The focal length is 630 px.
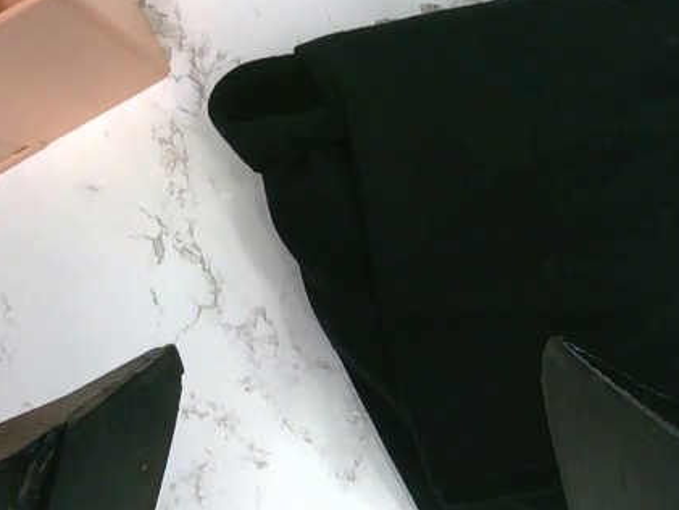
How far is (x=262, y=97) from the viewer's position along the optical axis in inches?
9.08

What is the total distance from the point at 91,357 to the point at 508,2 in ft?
0.730

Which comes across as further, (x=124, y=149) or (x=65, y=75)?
(x=124, y=149)

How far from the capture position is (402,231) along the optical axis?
0.734ft

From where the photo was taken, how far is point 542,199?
0.720 feet

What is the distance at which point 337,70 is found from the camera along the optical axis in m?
0.218

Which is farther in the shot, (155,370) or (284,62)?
(284,62)

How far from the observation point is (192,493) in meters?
0.274

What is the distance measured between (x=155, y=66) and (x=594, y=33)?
0.170 metres

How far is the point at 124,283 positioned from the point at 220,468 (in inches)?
3.56

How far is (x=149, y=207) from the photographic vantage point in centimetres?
27.6

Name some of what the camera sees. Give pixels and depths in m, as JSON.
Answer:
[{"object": "black cloth", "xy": [599, 165], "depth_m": 0.217}]

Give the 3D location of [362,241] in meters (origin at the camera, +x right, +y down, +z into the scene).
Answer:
(0.008, -0.005, 0.232)

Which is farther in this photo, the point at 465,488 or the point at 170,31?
the point at 170,31

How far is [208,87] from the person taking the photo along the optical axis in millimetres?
273

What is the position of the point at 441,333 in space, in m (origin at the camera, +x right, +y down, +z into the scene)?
(0.037, 0.029, 0.231)

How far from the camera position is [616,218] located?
21.8 cm

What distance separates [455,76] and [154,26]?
138 millimetres
